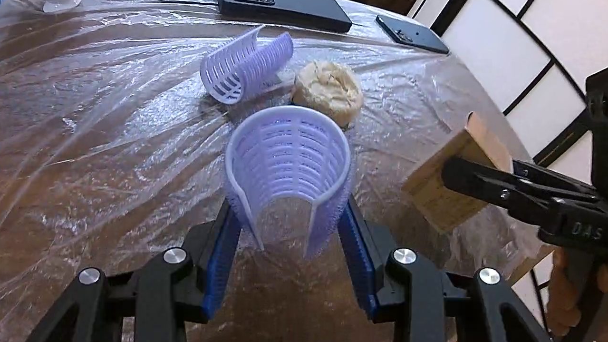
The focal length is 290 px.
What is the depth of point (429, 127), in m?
0.27
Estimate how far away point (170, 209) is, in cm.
14.1
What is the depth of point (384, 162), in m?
0.21
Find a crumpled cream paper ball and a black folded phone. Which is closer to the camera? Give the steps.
Crumpled cream paper ball: at (329, 91), depth ≈ 20.8 cm
Black folded phone: at (286, 5), depth ≈ 29.3 cm
Comparison: 20.8 < 29.3
Closer to the camera: crumpled cream paper ball
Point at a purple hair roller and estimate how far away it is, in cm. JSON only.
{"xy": [288, 174], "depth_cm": 11.7}
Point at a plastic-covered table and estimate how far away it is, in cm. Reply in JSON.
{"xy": [53, 117], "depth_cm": 14.4}
